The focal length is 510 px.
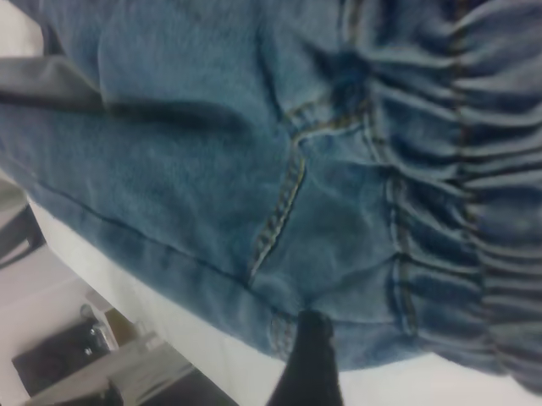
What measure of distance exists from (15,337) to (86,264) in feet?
9.128

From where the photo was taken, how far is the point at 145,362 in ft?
4.834

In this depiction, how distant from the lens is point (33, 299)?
9.892 ft

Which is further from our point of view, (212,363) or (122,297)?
(122,297)

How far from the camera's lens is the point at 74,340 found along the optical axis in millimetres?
3355

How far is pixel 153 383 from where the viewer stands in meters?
1.338

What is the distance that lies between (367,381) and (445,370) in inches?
2.46

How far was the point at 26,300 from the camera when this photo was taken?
117.45 inches

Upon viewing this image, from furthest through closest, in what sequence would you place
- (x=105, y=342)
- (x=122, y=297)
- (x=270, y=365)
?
(x=105, y=342) > (x=122, y=297) > (x=270, y=365)

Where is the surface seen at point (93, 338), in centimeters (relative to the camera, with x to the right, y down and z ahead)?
(-113.1, 86.1, 339.7)

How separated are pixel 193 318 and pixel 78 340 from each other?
3238mm

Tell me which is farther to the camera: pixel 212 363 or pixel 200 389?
pixel 200 389

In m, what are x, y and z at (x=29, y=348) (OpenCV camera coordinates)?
(-1.463, 0.869, 3.208)

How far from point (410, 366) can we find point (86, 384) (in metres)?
1.466

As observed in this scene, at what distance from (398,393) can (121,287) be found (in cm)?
41.7

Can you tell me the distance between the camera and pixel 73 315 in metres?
3.322

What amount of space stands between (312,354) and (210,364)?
0.367 m

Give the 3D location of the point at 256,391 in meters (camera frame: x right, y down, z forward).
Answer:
(-0.008, 0.138, 0.387)

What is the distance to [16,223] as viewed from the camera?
2.115 m

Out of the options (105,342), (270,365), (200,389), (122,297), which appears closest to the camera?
(270,365)

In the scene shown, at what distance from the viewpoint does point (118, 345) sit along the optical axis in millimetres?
3275

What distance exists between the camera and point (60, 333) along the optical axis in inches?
131.00
